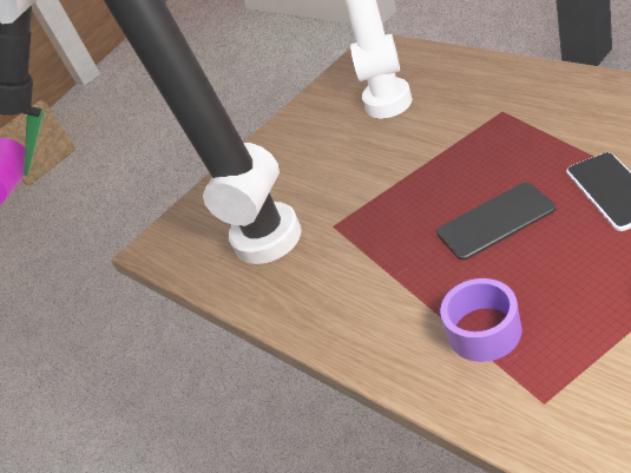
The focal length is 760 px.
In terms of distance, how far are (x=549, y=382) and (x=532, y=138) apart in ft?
1.512

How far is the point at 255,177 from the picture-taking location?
3.562 ft

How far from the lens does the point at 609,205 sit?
1.019m

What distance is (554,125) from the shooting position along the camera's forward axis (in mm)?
1189

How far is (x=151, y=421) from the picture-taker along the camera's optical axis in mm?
2135

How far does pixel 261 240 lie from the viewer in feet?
3.765

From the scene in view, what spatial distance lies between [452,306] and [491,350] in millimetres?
78

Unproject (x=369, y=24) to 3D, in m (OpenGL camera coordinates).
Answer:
(0.090, 0.352, -1.246)

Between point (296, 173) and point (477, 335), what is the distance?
0.525 meters

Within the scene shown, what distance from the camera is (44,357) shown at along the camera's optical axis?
246.0cm

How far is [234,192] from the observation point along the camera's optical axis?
1070 millimetres

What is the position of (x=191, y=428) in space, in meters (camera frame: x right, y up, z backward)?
(-0.334, -0.520, -2.074)

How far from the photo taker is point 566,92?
1.241 meters

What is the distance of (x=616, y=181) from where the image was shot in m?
1.049

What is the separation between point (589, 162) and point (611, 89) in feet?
0.643

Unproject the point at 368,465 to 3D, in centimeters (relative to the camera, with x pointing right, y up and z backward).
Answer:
(12.9, -55.3, -182.8)

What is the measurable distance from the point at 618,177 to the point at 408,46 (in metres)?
0.587

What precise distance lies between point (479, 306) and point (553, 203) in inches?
8.09
